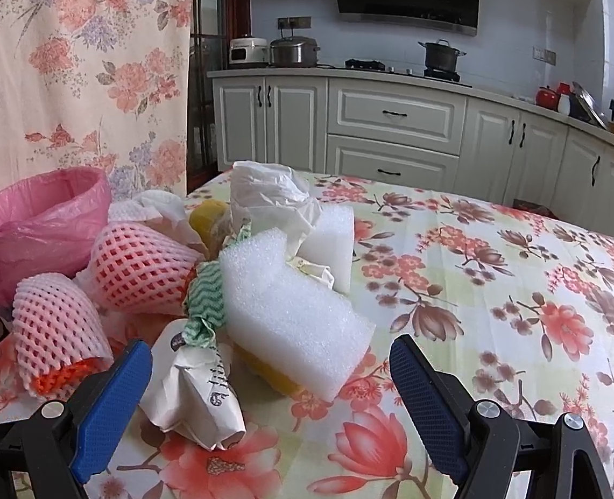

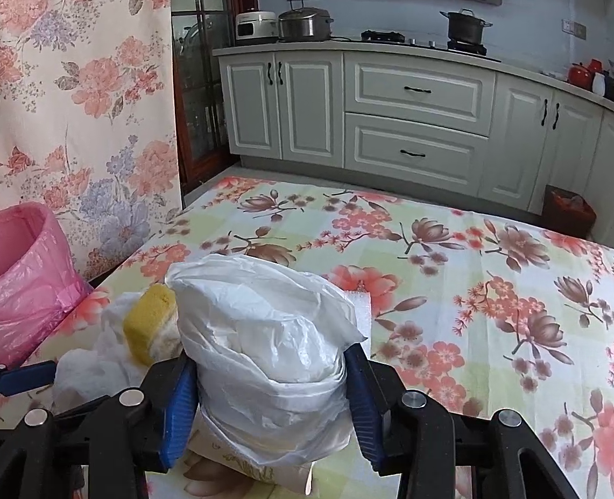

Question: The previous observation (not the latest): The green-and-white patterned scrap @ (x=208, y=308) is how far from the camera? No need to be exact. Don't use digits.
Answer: One hundred ninety-five millimetres

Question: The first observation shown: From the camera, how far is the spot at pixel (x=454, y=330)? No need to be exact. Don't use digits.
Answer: Two hundred sixty-five millimetres

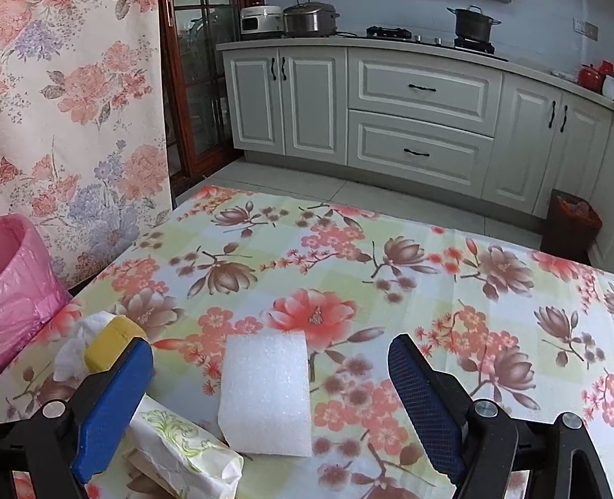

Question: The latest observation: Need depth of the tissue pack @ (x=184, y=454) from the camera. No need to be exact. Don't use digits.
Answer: One hundred fifty-one millimetres

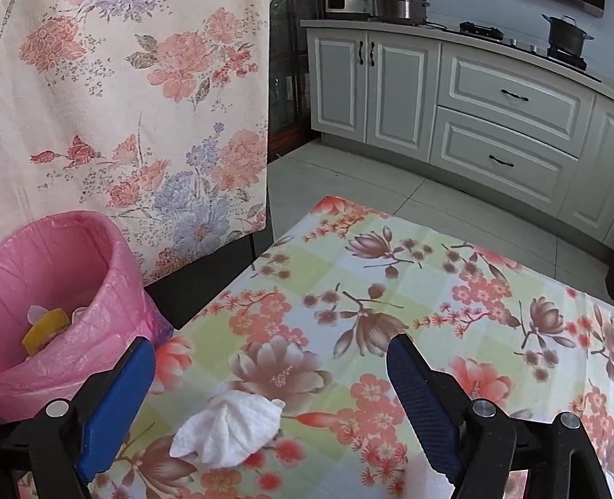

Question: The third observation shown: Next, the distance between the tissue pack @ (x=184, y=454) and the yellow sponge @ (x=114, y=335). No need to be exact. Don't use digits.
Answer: Ninety-five millimetres

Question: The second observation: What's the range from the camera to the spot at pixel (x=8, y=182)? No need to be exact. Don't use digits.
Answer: Three hundred forty-nine millimetres

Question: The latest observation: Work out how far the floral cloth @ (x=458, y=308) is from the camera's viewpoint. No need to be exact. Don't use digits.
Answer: Three hundred three millimetres

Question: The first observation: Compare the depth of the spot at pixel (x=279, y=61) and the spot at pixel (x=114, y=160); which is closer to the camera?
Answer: The spot at pixel (x=114, y=160)

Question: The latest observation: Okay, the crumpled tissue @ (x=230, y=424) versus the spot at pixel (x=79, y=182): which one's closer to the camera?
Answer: The crumpled tissue @ (x=230, y=424)

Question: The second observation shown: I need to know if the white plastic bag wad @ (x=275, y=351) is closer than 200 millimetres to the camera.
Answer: Yes

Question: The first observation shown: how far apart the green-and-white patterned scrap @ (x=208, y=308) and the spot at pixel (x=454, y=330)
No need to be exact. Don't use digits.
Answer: Two hundred five millimetres

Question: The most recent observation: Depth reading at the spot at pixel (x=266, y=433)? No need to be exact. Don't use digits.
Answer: One hundred ninety-four millimetres

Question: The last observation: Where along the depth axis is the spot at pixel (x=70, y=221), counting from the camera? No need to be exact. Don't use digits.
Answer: Three hundred twenty-three millimetres

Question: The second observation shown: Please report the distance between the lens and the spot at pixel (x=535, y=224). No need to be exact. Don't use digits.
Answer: One thousand four hundred forty-three millimetres

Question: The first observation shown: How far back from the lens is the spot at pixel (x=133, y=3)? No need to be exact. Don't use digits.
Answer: Four hundred eighty-five millimetres

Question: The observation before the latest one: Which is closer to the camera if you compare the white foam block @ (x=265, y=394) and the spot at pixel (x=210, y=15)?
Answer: The white foam block @ (x=265, y=394)

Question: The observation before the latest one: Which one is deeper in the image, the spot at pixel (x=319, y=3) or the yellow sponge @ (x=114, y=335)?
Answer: The spot at pixel (x=319, y=3)

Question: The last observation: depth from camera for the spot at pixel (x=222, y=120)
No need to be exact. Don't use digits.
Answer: Five hundred thirty-one millimetres

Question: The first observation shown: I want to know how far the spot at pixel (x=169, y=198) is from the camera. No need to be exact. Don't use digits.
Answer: Two hundred eighty-one millimetres

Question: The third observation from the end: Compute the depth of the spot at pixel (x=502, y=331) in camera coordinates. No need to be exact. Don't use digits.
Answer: Two hundred fifty-one millimetres

